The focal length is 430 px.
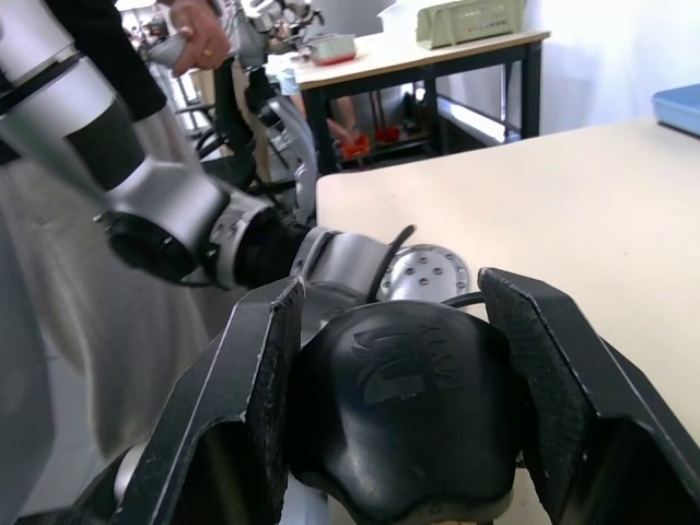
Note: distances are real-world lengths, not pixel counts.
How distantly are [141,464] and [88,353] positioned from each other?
67.1 cm

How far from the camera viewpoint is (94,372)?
0.634 metres

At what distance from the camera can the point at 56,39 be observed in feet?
0.837

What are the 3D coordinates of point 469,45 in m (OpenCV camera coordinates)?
(0.352, -0.622, 1.247)

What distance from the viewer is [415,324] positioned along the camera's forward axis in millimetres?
80

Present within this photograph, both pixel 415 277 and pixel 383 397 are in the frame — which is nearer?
pixel 383 397

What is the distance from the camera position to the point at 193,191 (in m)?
0.302

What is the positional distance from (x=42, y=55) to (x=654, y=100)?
76.5 cm

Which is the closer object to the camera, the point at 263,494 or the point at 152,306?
the point at 263,494

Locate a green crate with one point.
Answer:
(470, 19)

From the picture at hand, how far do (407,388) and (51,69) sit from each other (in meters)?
0.286

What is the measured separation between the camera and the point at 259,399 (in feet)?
0.206

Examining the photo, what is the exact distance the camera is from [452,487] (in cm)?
6.0

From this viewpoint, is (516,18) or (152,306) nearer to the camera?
(152,306)

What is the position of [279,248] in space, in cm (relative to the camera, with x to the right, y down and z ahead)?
(-4.8, -0.8, 30.2)

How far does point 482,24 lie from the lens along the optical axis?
4.142 ft

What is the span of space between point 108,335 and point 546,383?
67.8 centimetres

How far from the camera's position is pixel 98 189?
28.1 centimetres
